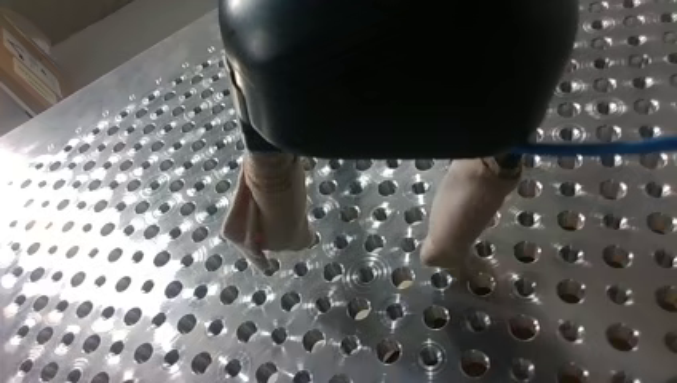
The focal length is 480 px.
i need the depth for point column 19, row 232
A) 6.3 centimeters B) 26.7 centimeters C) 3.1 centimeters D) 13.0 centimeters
B
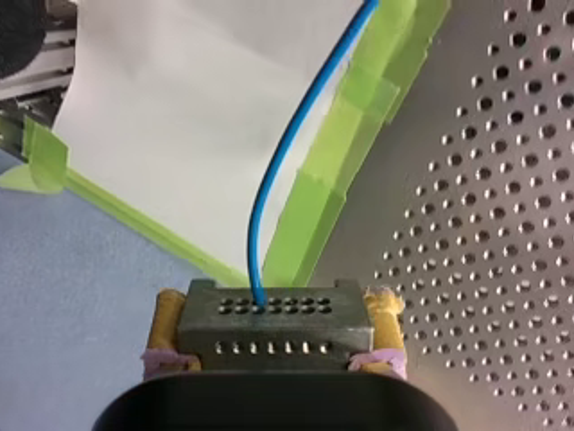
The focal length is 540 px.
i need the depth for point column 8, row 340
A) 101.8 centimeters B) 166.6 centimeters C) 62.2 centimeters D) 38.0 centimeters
C
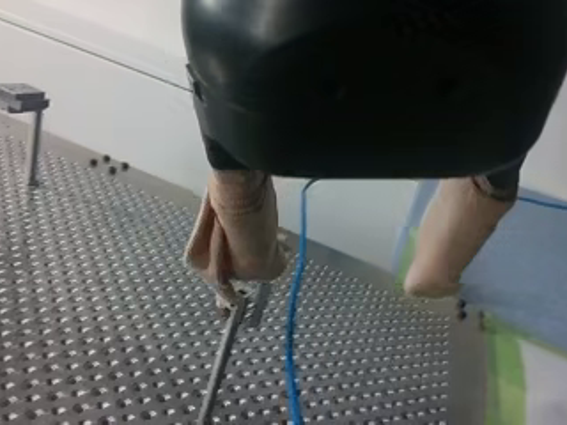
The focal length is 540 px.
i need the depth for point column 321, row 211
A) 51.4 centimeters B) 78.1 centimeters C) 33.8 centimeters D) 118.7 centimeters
D
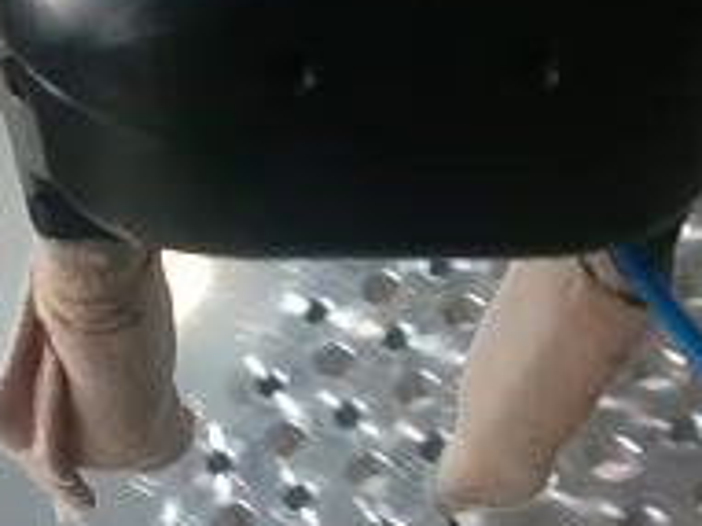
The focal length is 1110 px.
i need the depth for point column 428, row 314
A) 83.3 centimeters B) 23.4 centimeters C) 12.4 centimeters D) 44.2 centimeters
B
